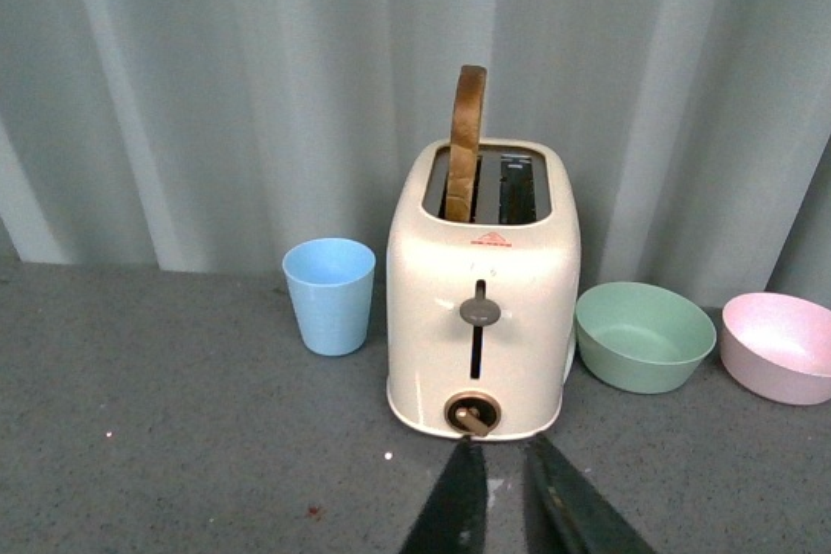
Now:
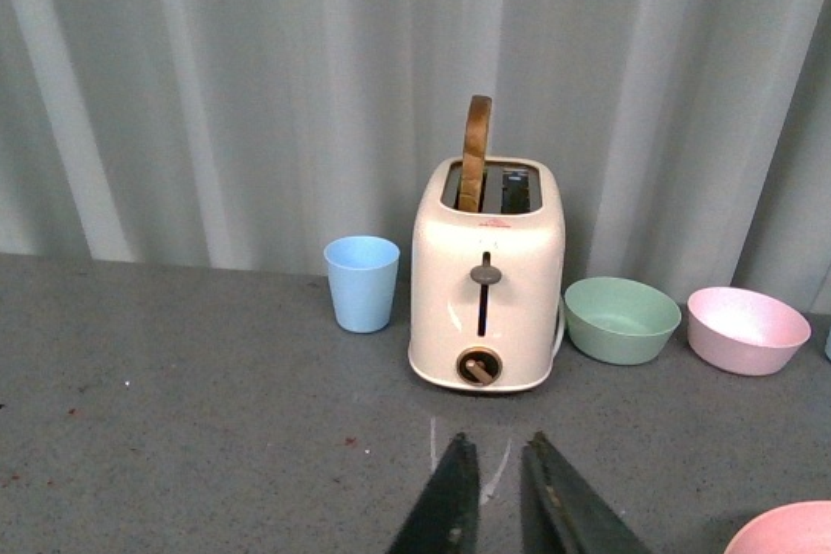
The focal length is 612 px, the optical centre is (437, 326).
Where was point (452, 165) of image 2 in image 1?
[439, 151]
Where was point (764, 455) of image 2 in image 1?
[823, 519]
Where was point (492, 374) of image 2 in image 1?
[488, 423]
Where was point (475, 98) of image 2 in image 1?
[466, 69]
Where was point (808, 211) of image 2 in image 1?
out of view
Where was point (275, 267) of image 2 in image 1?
[234, 268]
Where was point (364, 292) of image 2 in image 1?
[334, 310]
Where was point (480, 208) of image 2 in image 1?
[473, 210]
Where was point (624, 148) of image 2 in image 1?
[647, 127]
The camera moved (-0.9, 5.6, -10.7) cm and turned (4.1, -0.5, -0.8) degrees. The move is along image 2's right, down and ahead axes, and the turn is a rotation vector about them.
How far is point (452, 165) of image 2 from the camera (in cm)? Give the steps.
Same point in image 1: (439, 151)
Lens distortion: small
Corrected for the turn = (439, 151) rotated by (-4.1, 0.5, 0.8) degrees = (446, 198)
Shift in y = 198 - 165 = 33 px
Pixels from centre = 198 - 326 = -128 px
Depth = (focal length * move down - pixels from centre * move ahead) / shift = (612 * 5.6 - (-128) * (-10.7)) / 33 = (3427.2 - 1369.6) / 33 = 2057.6 / 33 = 62.4 cm
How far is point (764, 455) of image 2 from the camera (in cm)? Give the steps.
Same point in image 1: (823, 519)
Lens distortion: small
Corrected for the turn = (823, 519) rotated by (-4.1, 0.5, 0.8) degrees = (838, 575)
Shift in y = 575 - 455 = 120 px
Pixels from centre = 575 - 326 = 249 px
Depth = (focal length * move down - pixels from centre * move ahead) / shift = (612 * 5.6 - 249 * (-10.7)) / 120 = (3427.2 - (-2664.3)) / 120 = 6091.5 / 120 = 50.8 cm
